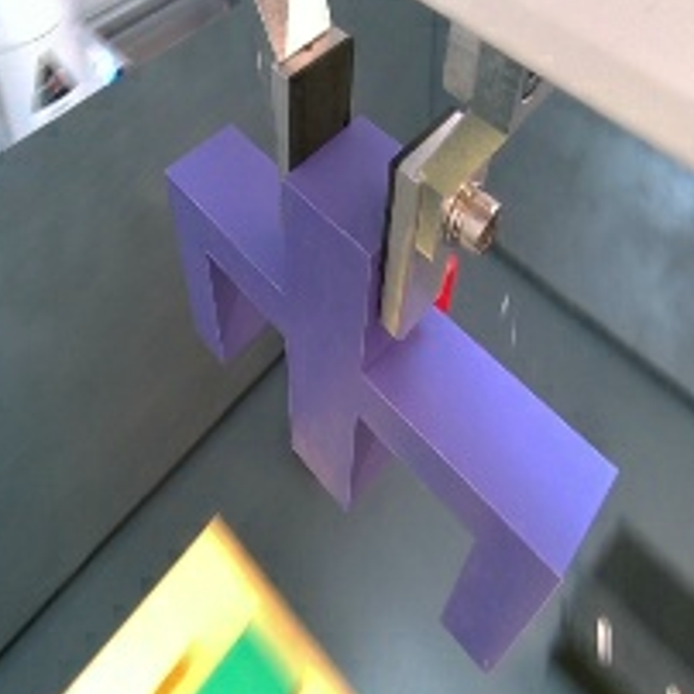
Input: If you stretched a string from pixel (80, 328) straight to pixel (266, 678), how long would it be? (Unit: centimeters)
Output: 22.4cm
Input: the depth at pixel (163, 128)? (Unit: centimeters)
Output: 40.9cm
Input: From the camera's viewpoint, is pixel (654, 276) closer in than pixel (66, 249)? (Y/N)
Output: N
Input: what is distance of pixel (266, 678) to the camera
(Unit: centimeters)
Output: 28.0cm
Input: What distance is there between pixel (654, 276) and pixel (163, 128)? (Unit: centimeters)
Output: 42.5cm
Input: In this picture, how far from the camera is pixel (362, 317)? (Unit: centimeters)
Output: 13.7cm
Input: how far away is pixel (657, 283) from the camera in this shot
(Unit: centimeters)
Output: 48.0cm
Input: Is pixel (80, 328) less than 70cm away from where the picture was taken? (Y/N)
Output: Y
